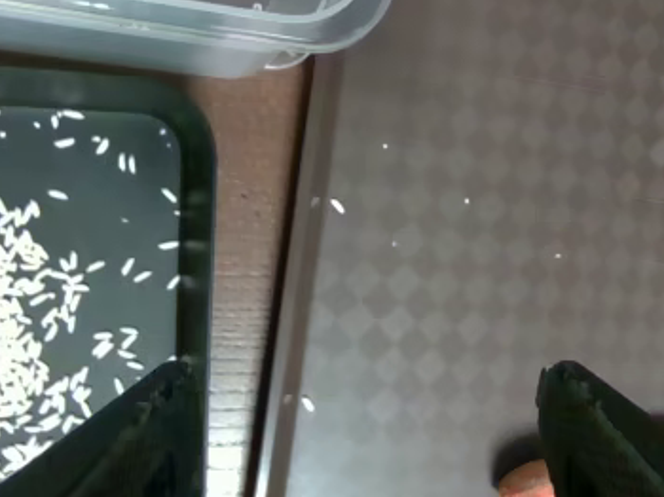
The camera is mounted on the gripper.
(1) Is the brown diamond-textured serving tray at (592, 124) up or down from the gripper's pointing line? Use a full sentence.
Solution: To aim directly at the brown diamond-textured serving tray at (592, 124), the end effector must shift, in its own frame, down.
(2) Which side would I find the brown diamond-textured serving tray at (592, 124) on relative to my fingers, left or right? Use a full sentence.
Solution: Relative to the end effector, the brown diamond-textured serving tray at (592, 124) falls on the right.
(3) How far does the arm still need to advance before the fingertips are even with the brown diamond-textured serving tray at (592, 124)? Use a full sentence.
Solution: Along the tool axis, the brown diamond-textured serving tray at (592, 124) sits beyond the tool tip by 195 mm.
